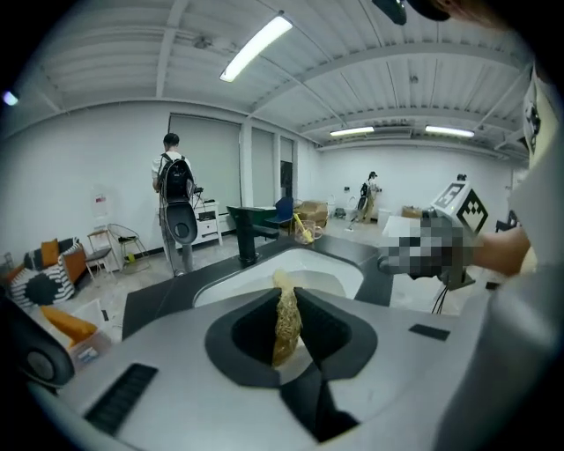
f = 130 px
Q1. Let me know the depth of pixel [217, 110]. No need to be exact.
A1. 2.2 meters

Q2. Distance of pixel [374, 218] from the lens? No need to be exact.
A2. 3.8 meters

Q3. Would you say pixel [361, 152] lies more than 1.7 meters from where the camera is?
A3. yes

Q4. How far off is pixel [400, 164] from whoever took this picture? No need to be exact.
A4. 3.0 meters

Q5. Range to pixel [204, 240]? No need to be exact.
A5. 2.2 meters

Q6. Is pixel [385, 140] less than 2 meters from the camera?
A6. no

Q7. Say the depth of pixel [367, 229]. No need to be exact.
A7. 3.2 meters

